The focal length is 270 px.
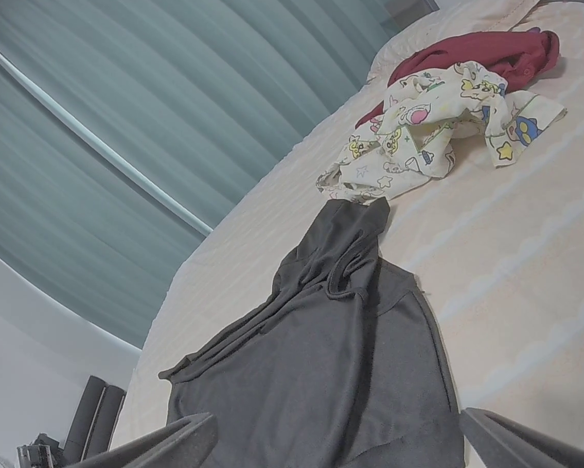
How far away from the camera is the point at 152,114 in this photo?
146.3cm

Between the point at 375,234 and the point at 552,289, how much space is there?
21.7 centimetres

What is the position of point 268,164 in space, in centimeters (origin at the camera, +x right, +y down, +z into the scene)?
(-14.5, -42.3, 164.9)

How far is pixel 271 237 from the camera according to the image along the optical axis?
656 mm

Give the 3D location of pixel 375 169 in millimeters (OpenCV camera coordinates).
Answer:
(125, -100, 395)

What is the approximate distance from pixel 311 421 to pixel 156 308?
2319mm

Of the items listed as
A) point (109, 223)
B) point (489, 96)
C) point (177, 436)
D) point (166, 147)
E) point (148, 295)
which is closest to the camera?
point (177, 436)

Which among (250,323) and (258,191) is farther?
(258,191)

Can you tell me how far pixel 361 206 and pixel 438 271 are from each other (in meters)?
0.177

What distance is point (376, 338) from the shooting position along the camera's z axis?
23.3 centimetres

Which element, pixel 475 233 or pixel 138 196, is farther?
pixel 138 196

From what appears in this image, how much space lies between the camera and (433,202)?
12.01 inches

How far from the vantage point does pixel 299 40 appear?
1329 mm

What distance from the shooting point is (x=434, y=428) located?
0.448 ft

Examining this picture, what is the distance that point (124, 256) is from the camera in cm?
188.9

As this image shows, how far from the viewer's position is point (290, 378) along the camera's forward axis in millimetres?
281

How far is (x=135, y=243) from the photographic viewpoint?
1850 millimetres

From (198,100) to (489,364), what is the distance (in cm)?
169.7

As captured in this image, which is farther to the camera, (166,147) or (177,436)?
(166,147)

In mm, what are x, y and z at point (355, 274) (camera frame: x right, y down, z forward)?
(76, 48, 314)

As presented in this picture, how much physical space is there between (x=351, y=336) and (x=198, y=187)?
163.7cm

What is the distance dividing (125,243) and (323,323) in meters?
1.998

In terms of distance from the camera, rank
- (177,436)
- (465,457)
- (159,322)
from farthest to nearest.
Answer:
(159,322)
(465,457)
(177,436)
